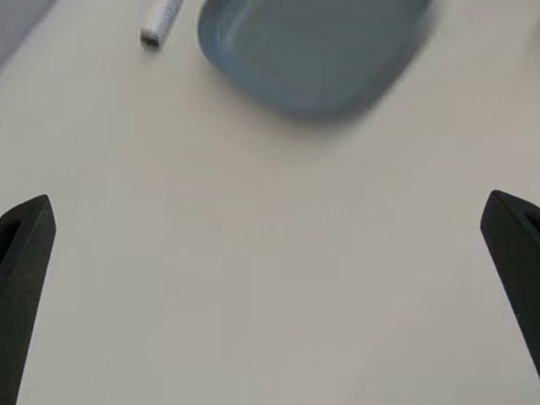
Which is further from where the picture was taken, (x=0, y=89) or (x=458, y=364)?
(x=0, y=89)

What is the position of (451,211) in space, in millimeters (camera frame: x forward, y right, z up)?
(333, 100, -6)

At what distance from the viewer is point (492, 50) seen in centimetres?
35.7

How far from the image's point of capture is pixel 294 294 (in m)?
0.34

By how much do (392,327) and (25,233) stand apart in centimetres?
25.1

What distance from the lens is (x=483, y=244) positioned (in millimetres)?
322

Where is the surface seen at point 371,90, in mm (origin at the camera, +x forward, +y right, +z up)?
(371, 61, 68)

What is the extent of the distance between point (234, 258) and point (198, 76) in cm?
13.8

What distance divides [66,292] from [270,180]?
0.16 m

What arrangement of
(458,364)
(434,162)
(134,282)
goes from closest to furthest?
(458,364) < (434,162) < (134,282)

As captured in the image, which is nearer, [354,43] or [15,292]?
[15,292]

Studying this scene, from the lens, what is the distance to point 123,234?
39.2 centimetres

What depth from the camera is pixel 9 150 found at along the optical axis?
1.475ft

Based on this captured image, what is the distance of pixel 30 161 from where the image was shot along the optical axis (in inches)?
17.28

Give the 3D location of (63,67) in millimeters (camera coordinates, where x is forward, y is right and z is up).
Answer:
(461, -164, 106)

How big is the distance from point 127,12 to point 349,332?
29.9cm

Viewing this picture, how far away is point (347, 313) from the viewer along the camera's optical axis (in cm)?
33.0

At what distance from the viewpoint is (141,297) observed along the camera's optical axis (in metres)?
0.37

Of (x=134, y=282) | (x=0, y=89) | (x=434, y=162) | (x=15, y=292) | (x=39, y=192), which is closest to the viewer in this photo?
(x=15, y=292)

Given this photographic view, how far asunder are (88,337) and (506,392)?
0.25m

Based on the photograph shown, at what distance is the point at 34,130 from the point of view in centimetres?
44.8

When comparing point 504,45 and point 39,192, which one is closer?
point 504,45

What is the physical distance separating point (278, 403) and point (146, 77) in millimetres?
249
